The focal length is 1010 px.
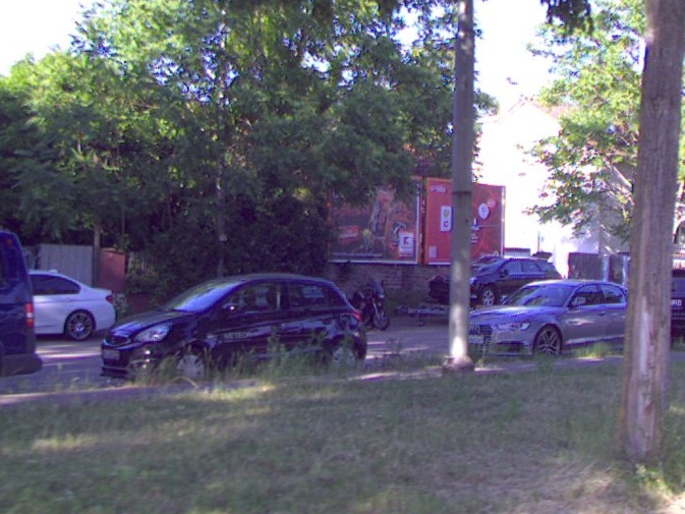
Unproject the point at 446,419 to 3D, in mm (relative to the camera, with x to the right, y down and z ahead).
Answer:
(814, 1235, 7924)

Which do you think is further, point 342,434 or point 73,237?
point 73,237

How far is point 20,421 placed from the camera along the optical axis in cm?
724

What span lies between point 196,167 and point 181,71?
304 centimetres

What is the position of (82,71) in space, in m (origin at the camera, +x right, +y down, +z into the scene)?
(-6.54, -4.48, 25.38)

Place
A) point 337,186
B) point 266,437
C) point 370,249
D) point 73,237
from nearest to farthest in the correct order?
point 266,437 < point 337,186 < point 73,237 < point 370,249

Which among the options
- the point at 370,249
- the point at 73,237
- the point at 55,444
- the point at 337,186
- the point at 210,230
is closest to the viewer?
the point at 55,444

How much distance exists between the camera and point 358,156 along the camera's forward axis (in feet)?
74.4

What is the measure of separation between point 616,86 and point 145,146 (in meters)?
21.4

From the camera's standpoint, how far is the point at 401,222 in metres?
31.7

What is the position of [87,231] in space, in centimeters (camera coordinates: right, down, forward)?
(-650, -63, 2559)

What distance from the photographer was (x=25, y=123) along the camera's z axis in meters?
23.9

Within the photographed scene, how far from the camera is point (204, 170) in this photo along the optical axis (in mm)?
29032

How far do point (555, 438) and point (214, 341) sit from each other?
246 inches

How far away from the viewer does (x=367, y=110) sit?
2505 centimetres

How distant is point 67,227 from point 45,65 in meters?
3.90

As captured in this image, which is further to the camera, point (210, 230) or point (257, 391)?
point (210, 230)

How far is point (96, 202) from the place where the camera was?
2441 cm

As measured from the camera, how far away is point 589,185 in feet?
131

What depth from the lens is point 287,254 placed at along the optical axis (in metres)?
28.8

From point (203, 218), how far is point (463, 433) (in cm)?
2202

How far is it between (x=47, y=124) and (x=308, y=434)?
17666 mm

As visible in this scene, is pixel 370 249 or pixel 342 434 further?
pixel 370 249
